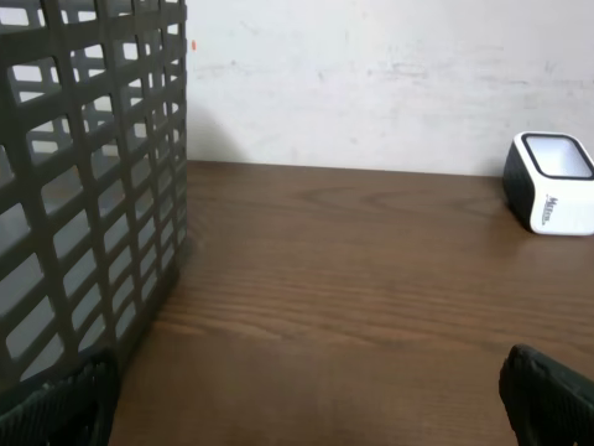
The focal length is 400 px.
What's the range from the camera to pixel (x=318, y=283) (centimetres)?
38.5cm
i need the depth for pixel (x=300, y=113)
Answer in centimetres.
57.6cm
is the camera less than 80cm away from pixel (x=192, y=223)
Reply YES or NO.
YES
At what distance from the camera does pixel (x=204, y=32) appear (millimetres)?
530mm
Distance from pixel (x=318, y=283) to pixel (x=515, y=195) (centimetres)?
29.8cm
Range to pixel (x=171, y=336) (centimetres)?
32.5cm
